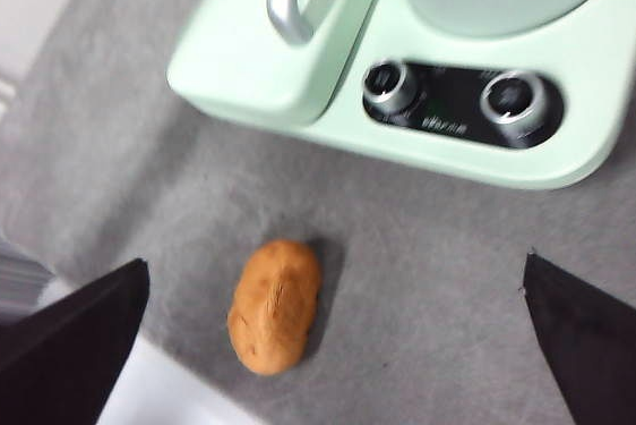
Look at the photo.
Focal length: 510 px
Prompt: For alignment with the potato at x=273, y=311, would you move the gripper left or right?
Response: Left.

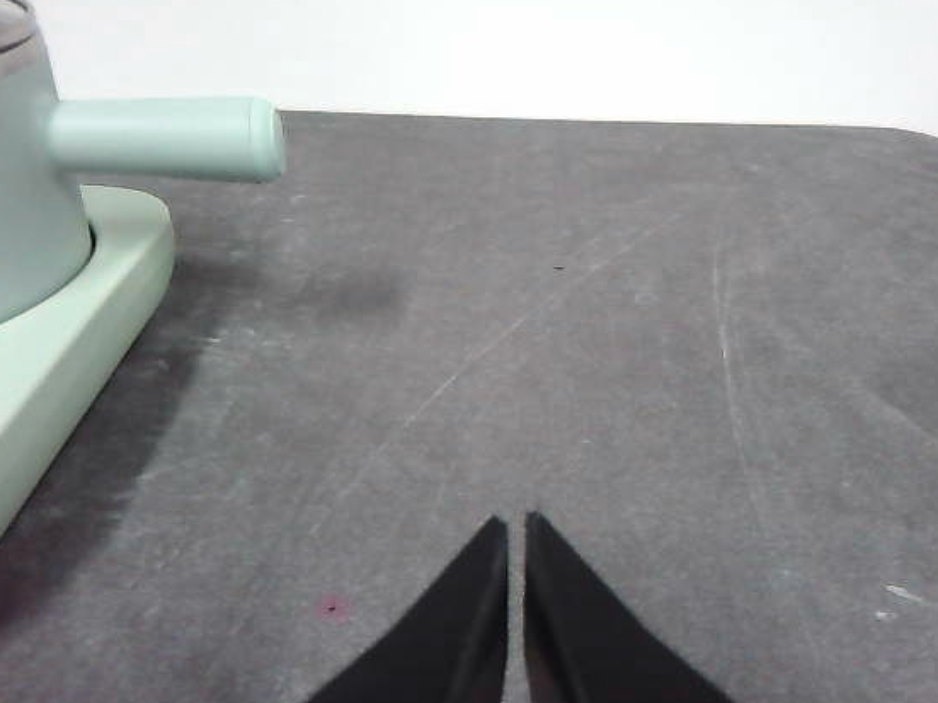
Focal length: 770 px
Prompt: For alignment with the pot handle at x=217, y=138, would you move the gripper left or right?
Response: Left.

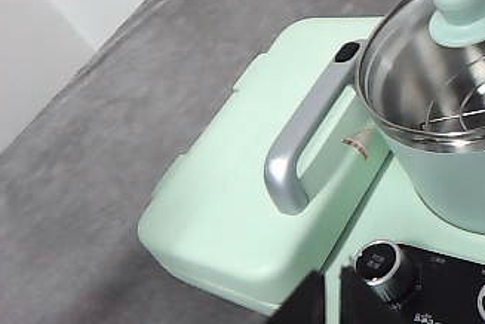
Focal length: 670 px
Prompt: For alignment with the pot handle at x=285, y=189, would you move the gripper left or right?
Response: Left.

